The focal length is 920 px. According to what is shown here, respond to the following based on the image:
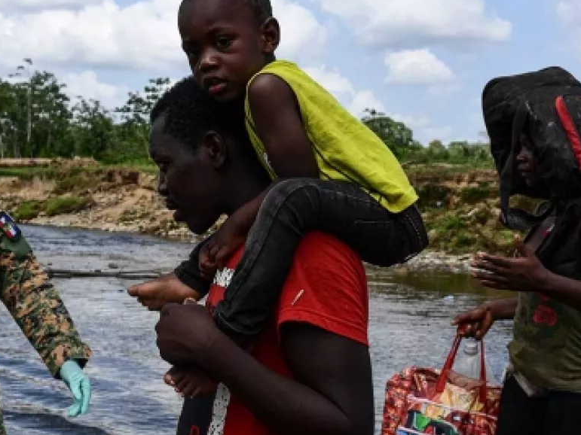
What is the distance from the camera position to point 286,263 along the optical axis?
5.42ft

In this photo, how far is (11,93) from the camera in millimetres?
58071

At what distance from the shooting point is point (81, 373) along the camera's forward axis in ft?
11.1

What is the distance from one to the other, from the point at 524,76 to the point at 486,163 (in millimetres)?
23737

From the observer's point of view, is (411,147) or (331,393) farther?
(411,147)

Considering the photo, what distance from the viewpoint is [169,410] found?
7.42 meters

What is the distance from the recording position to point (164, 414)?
24.0 feet

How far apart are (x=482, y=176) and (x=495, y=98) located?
2094 cm

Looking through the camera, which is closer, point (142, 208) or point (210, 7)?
point (210, 7)

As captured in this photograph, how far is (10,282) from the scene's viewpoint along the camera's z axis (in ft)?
12.4

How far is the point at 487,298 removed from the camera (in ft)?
47.2

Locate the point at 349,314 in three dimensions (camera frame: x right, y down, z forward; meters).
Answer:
(0.10, 0.17, 1.64)

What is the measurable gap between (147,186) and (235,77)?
33517mm

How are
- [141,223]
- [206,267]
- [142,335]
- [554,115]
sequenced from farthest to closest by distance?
[141,223], [142,335], [554,115], [206,267]

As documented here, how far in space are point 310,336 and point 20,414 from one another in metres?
6.18

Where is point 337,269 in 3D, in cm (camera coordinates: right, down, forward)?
(8, 10, 167)

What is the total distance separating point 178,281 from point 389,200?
1.88 ft

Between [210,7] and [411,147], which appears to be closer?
[210,7]

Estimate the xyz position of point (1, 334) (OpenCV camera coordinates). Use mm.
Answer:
(-3455, 1400, 10732)

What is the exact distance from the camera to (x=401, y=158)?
101ft

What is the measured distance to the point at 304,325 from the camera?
5.28 ft

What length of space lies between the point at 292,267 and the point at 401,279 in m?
15.5

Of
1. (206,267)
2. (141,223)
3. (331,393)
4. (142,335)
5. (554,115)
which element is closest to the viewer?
(331,393)
